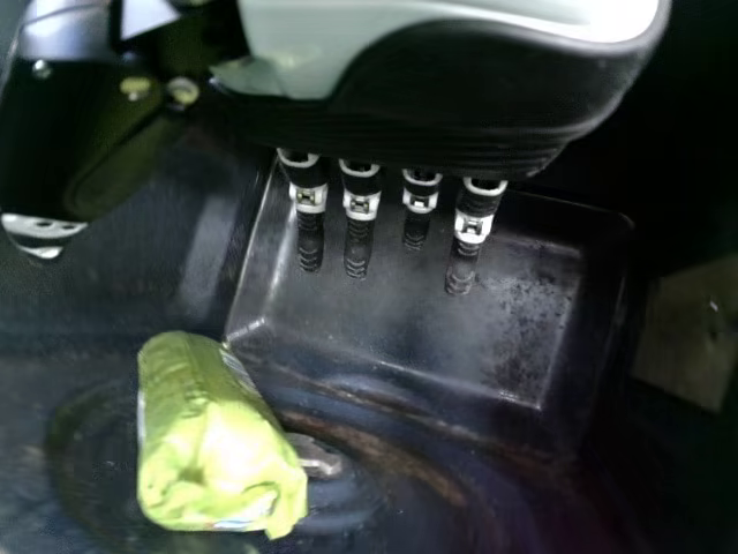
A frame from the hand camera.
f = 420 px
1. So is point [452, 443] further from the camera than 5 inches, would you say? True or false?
true
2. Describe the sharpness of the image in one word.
Blurry
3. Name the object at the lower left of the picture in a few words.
A crinkled yellow-green packet
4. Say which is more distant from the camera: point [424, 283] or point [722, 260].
I think point [424, 283].
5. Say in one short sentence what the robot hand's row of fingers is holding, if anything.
The row of fingers isn't holding anything.
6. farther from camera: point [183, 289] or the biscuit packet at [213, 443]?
That would be point [183, 289].
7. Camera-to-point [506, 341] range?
12.2 inches from the camera.
